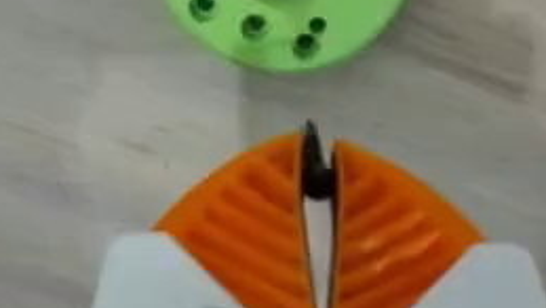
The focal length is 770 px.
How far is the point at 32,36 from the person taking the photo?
0.29 meters

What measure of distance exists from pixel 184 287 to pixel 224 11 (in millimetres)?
139

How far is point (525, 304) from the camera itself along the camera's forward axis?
13.5 centimetres

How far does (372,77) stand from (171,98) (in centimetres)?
7.8

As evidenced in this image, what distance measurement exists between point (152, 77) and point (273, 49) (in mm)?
54

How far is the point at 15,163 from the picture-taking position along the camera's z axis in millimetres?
316

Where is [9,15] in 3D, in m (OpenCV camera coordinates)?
(-0.097, -0.051, 0.288)

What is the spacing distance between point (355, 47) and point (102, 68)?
0.321ft

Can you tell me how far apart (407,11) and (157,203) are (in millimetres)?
129

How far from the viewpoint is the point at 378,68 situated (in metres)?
0.29

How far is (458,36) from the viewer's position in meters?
0.29

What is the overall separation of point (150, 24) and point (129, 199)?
7.7 cm

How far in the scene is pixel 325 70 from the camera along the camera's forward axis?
294 mm

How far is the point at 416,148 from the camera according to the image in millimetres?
308

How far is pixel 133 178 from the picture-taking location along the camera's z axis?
317 millimetres

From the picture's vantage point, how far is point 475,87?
295mm

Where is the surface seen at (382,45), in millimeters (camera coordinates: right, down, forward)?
(41, -41, 289)

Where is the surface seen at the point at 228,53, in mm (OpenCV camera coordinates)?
(-16, -36, 273)
